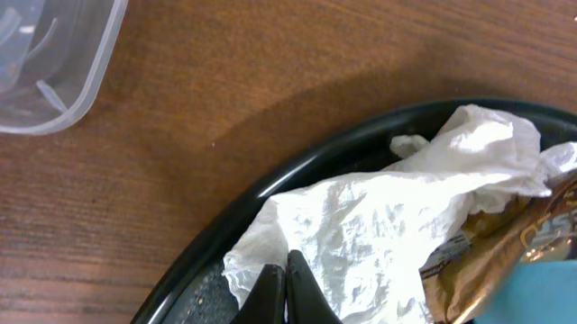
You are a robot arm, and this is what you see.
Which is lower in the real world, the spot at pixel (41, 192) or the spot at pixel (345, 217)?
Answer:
the spot at pixel (41, 192)
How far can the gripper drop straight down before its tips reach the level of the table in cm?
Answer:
3.8 cm
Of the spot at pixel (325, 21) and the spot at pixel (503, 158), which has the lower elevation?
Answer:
the spot at pixel (325, 21)
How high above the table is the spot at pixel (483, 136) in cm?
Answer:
4.2 cm
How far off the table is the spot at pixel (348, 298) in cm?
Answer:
4.4 cm
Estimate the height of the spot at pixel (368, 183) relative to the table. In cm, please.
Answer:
4.4 cm
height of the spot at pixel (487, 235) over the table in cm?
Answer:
3.8 cm
